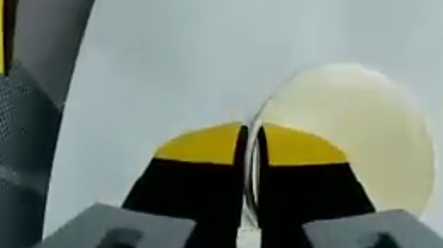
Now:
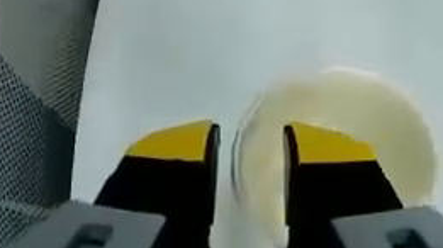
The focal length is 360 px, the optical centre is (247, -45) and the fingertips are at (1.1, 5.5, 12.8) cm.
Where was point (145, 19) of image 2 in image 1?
[137, 15]
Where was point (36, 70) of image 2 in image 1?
[33, 49]
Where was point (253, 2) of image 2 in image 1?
[237, 15]
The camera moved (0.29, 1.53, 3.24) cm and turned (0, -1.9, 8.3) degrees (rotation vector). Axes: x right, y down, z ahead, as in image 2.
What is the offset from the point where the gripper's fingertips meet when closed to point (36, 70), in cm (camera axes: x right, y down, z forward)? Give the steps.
In image 1: (33, 49)
Lens distortion: too large to triangulate
Depth: about 22.1 cm
Right of the camera: about -15.4 cm
Down from the camera: about 8.4 cm
From the fingertips = (right, down, depth) - fingertips = (-15.4, 8.4, 22.1) - (1.1, 5.5, 12.8) = (-16.5, 2.9, 9.3) cm
Between the fingers? no
